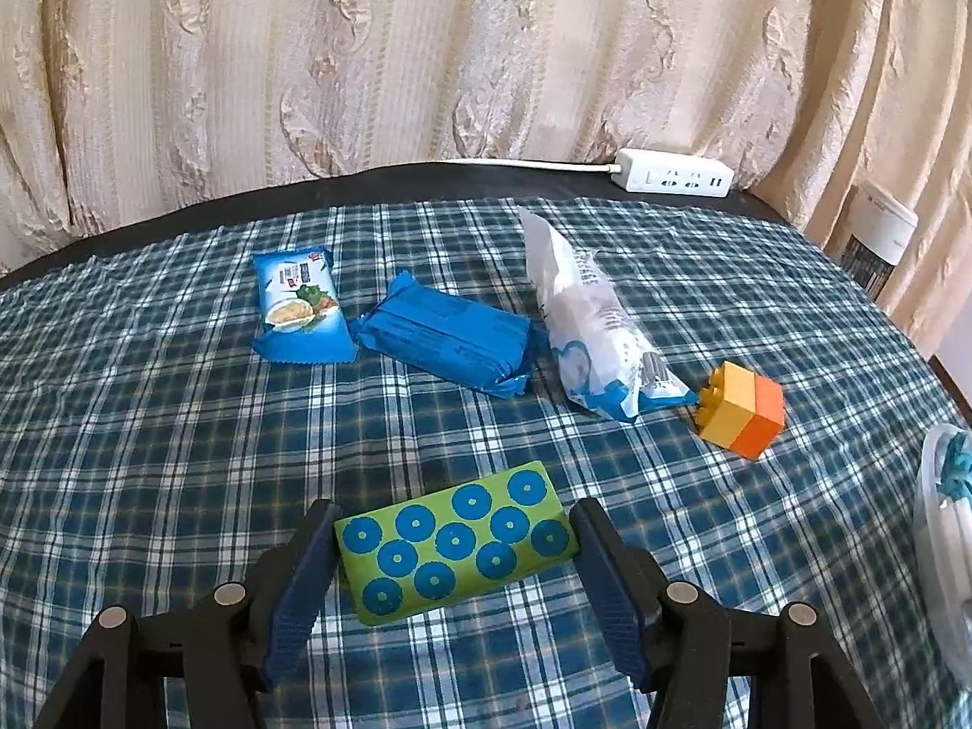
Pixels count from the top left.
(1) Destination is the white power strip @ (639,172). Moving the green block @ (454,544) there: closer to the camera or farther from the camera?
Solution: farther
(2) Direction check: does moving the blue-and-white checked cloth @ (91,442) to the green block @ (454,544) mean going left or right in the image?
Solution: right
(3) The blue-and-white checked cloth @ (91,442) is the destination. Which way should the white power strip be pushed: left or right?
Solution: left
(4) right or left: where does the blue snack packet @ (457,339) have to go to get to the white power strip?
Solution: right
(5) camera-relative depth of the white power strip versus the blue-and-white checked cloth @ (91,442): closer or farther?
Solution: farther
